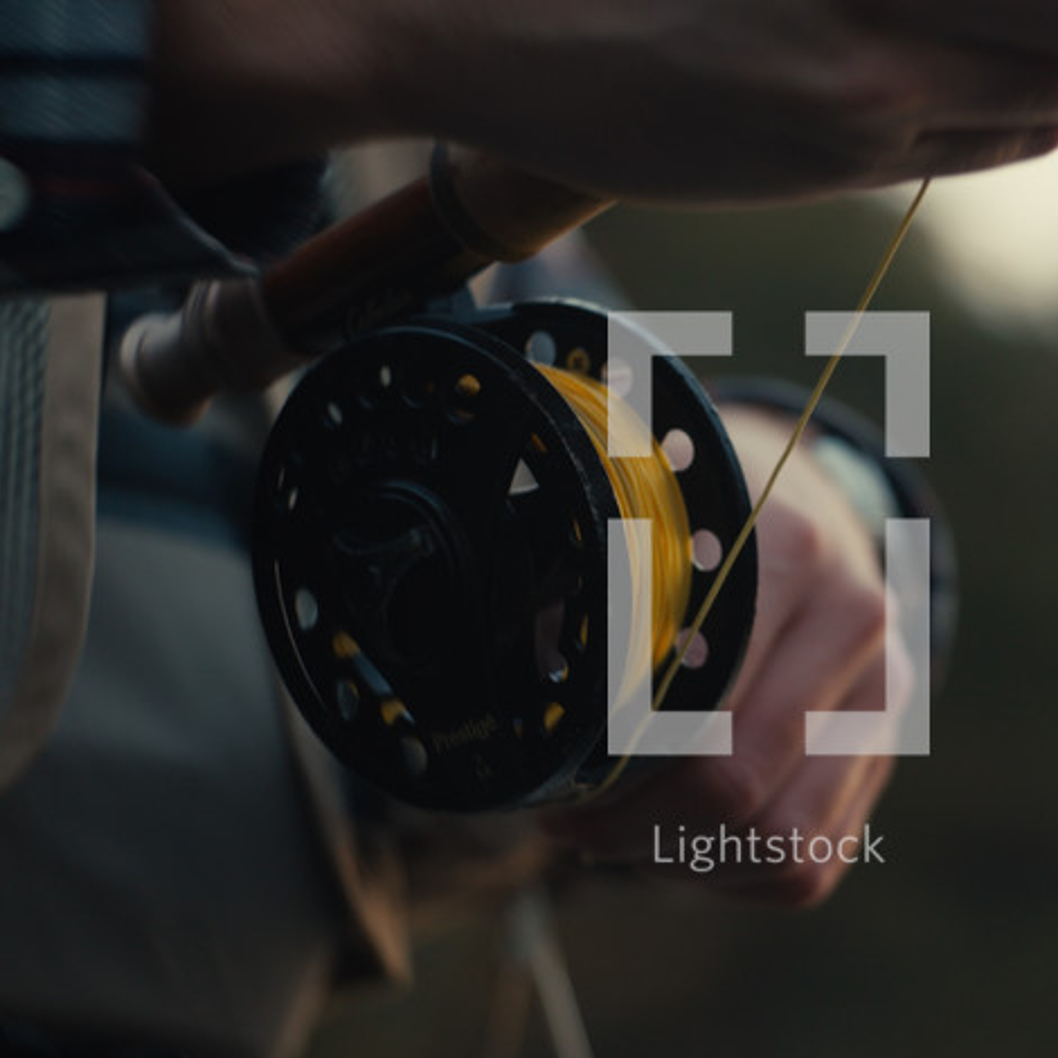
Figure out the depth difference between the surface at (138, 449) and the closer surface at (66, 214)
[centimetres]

26.6 cm.

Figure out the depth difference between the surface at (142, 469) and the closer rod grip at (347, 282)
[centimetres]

18.9 cm.

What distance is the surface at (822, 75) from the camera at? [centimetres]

42.2 cm.

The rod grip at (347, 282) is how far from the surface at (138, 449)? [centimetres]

20.7 cm.

